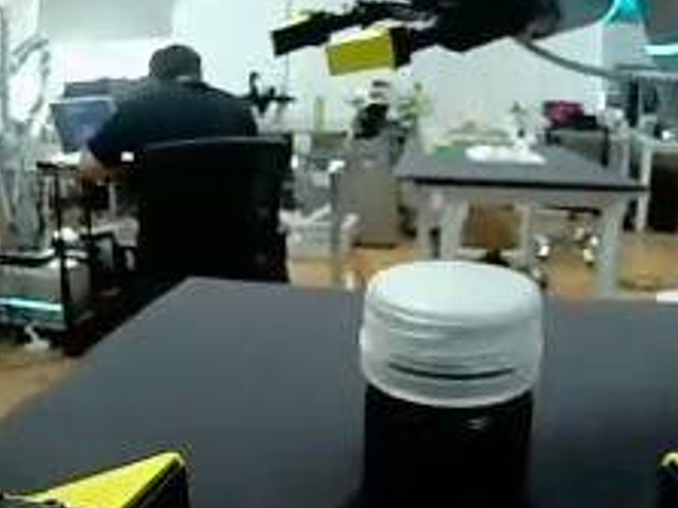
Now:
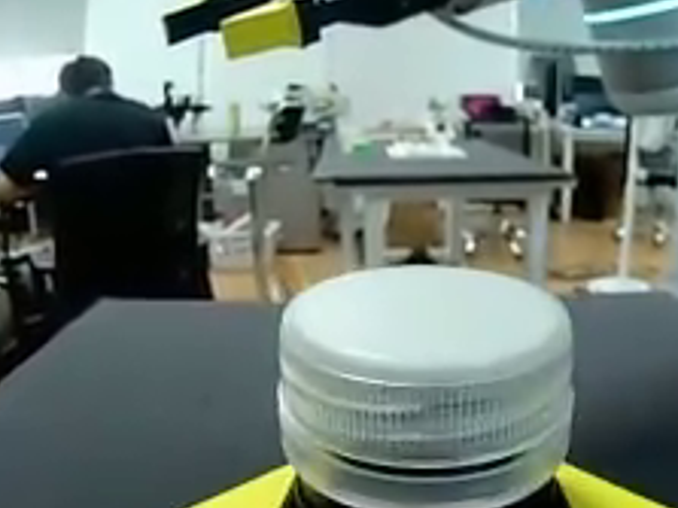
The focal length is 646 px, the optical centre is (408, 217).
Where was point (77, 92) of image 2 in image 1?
[166, 79]
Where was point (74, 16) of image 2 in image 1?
[162, 3]
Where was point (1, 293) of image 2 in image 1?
[80, 267]
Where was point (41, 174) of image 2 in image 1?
[128, 156]
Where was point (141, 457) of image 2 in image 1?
[224, 416]
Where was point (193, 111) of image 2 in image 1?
[277, 101]
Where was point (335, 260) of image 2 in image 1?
[410, 254]
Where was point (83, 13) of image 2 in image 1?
[171, 0]
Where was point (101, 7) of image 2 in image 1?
out of view
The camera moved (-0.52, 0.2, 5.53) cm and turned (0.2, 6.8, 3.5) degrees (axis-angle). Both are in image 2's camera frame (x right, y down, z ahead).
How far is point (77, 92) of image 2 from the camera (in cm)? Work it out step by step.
In image 1: (166, 79)
Lens distortion: too large to triangulate
Depth ≈ 171.3 cm
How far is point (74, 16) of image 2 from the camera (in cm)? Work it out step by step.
In image 1: (162, 3)
Lens distortion: too large to triangulate
Depth ≈ 395.3 cm
